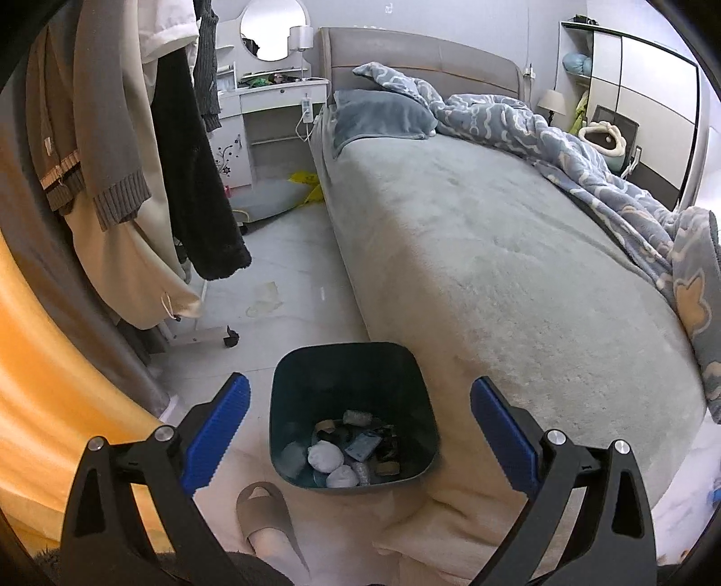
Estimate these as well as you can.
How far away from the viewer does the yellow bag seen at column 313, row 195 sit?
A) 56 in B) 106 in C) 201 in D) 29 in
A
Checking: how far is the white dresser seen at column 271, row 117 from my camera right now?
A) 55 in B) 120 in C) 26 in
A
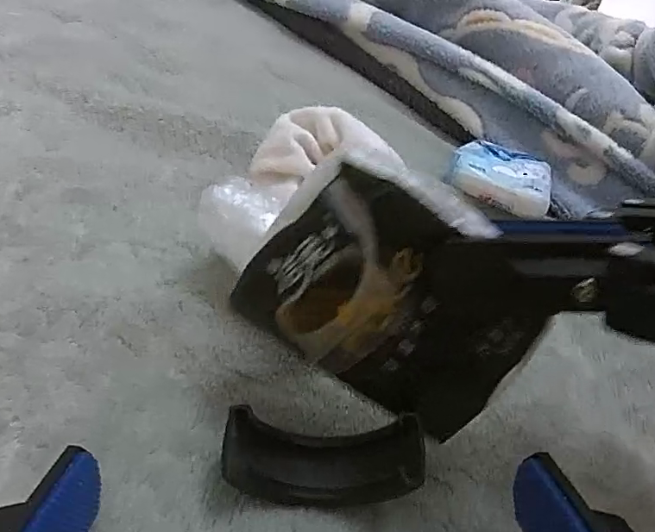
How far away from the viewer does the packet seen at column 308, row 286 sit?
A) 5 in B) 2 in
A
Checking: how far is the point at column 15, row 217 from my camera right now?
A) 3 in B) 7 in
B
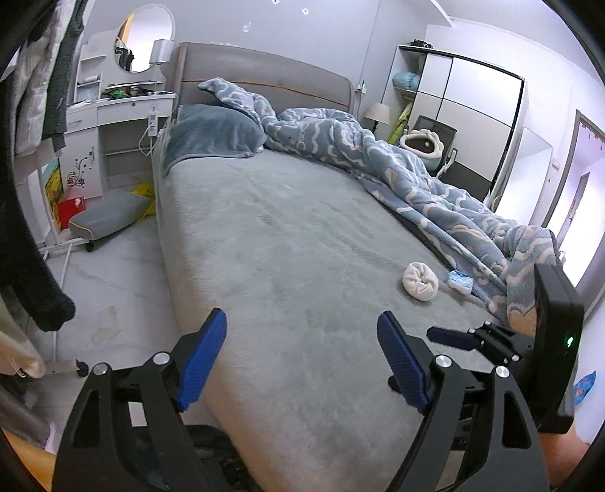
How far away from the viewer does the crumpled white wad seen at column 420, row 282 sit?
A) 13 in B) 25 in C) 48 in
A
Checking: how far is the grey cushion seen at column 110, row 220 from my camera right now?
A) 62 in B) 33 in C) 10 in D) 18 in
B
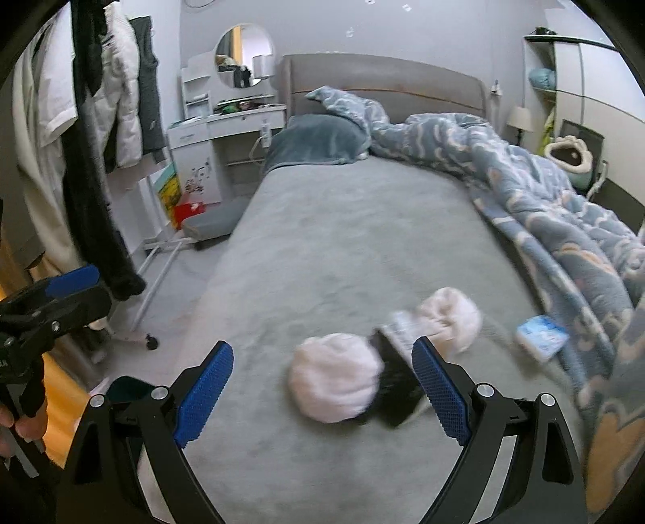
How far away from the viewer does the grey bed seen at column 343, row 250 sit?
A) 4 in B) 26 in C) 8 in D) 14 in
D
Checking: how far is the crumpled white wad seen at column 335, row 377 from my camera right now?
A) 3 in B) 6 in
B
